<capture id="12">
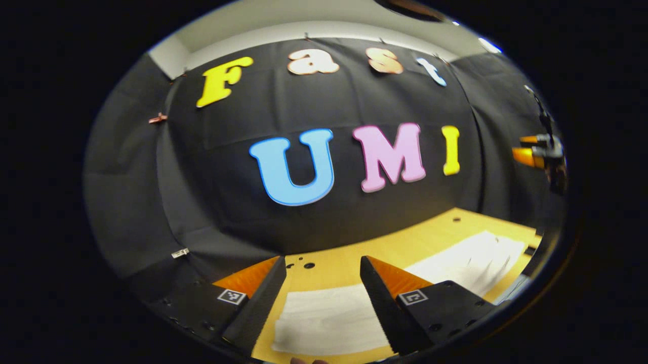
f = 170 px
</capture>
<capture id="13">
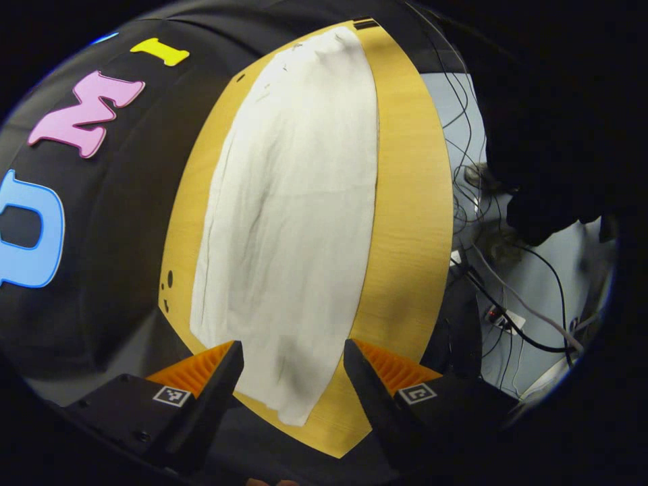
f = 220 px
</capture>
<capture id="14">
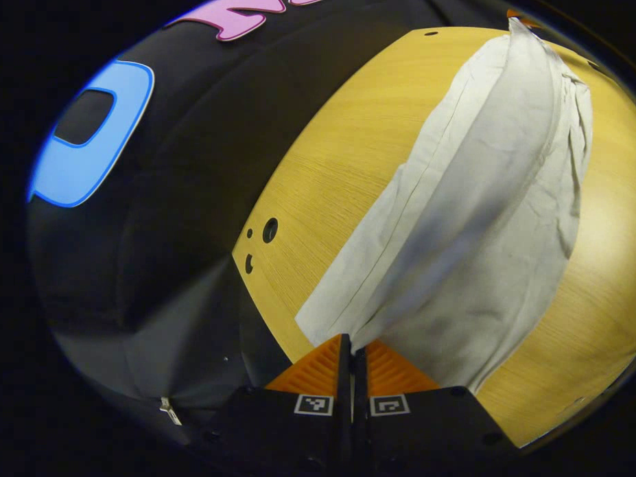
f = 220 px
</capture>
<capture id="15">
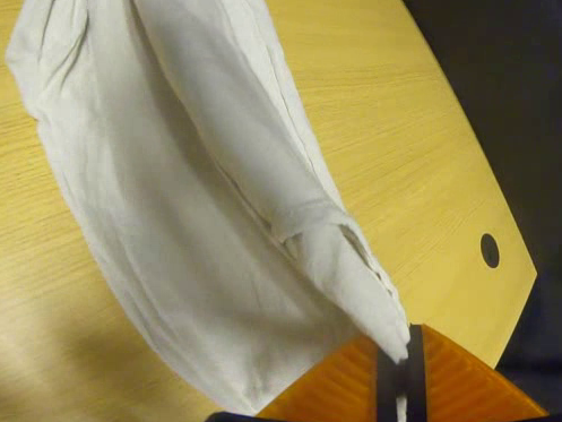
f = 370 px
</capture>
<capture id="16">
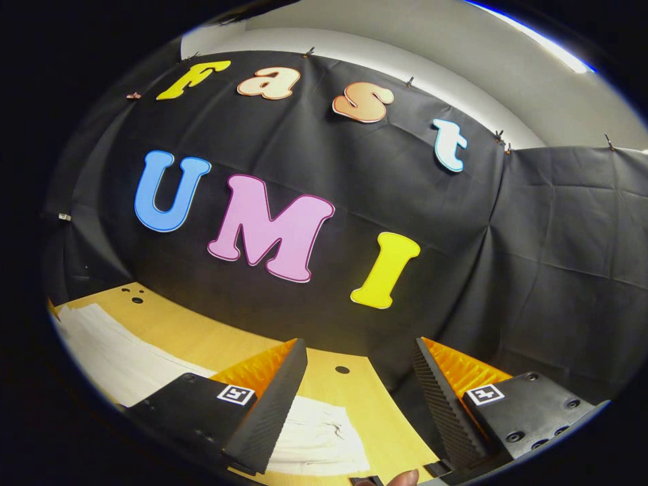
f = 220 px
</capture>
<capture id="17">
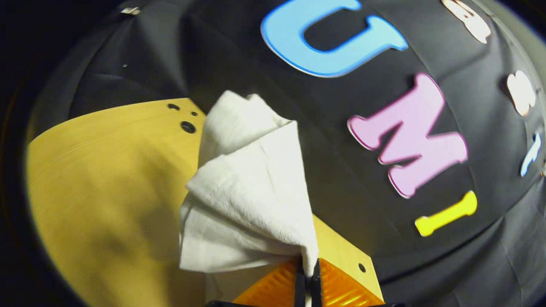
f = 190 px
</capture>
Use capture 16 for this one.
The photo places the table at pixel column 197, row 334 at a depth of 56.1 centimeters.
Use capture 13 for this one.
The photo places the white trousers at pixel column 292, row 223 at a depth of 24.4 centimeters.
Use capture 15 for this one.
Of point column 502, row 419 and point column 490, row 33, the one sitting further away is point column 490, row 33.
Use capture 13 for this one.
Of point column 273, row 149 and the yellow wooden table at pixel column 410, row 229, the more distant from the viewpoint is point column 273, row 149.
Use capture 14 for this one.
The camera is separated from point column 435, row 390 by 6.0 centimeters.
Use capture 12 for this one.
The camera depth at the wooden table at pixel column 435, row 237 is 63.6 centimeters.
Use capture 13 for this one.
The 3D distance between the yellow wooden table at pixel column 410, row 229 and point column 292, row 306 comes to 14.8 centimeters.
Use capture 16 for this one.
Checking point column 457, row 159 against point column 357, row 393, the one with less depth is point column 357, row 393.
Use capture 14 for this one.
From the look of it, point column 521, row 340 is 10.3 centimeters from the camera.
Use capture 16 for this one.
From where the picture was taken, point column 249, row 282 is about 68.2 centimeters away.
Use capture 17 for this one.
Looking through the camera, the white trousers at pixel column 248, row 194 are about 12.0 centimeters away.
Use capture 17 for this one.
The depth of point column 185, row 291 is 18.5 centimeters.
